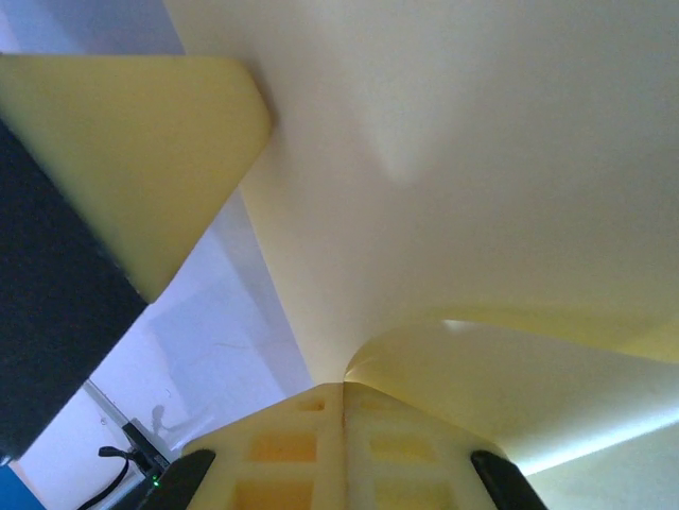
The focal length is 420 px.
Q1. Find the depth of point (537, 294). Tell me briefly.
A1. 0.060 m, roughly.

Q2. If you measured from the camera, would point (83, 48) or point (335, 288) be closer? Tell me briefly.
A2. The nearer one is point (335, 288).

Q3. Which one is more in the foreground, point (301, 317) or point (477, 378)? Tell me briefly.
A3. Pretty sure it's point (477, 378).

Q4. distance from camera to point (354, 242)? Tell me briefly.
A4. Somewhere near 0.080 m.

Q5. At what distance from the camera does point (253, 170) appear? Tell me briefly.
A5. Around 0.091 m.

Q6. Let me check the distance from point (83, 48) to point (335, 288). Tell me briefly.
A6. Around 0.100 m.

